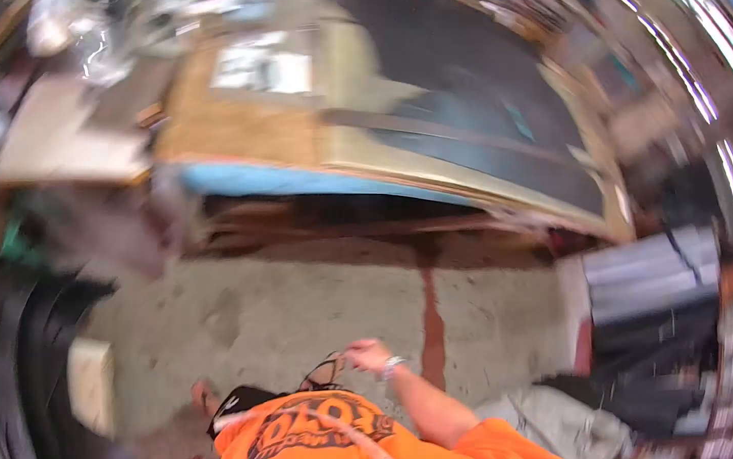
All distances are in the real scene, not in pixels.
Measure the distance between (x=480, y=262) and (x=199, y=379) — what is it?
5.501 feet

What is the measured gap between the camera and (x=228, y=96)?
2.093 feet

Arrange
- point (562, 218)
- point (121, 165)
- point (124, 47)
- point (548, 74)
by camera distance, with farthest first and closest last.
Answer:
point (548, 74)
point (562, 218)
point (124, 47)
point (121, 165)

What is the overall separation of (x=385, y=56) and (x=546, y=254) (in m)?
1.825

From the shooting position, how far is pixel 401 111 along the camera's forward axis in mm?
799

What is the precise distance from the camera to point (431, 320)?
165.6 cm

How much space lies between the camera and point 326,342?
1.340 meters

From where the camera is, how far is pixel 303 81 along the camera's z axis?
2.405ft

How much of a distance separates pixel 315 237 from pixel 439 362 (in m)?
0.980

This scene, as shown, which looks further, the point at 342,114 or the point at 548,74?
the point at 548,74

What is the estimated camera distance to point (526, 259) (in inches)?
80.28

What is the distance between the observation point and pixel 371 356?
643 mm

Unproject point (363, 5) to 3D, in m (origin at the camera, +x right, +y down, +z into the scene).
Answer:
(0.032, -1.278, 1.460)

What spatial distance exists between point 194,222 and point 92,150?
47.0 centimetres

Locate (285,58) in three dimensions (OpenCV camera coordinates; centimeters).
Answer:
(-20.3, -46.5, 73.4)

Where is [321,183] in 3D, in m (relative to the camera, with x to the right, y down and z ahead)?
(-0.105, -0.110, 0.740)

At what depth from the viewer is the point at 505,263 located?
6.423 feet

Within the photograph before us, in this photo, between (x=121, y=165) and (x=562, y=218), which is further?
(x=562, y=218)

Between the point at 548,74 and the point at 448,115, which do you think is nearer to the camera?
the point at 448,115

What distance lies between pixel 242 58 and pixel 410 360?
1.482 meters

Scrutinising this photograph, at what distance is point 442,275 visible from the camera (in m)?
1.728

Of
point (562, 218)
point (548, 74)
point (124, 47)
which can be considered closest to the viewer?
point (124, 47)

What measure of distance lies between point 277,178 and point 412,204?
0.701 m
